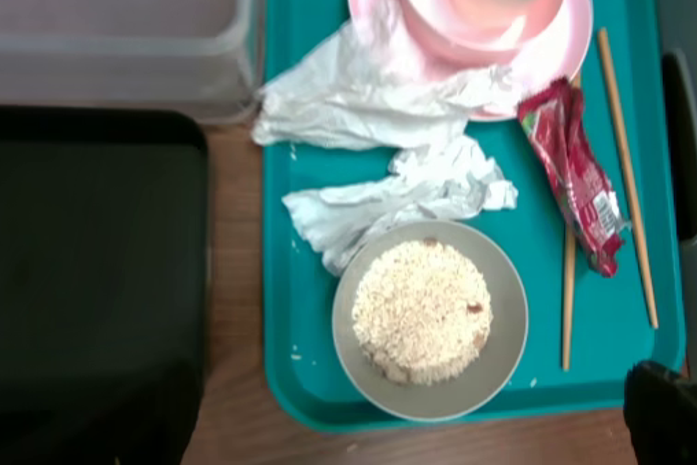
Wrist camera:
1. In a left-right flipped copy of this image, is the gripper to the right or left of the red sauce packet at pixel 552,110?
right
2. In the camera's view, which direction should the gripper travel to reach the red sauce packet at pixel 552,110, right or left?
right
